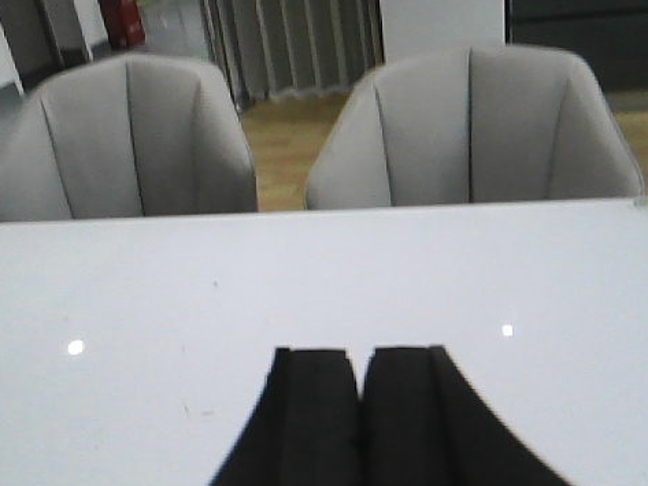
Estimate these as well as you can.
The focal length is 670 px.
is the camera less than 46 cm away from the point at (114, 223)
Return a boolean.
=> False
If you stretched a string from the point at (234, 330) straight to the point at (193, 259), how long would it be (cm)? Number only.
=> 17.6
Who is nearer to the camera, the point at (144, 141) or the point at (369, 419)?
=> point at (369, 419)
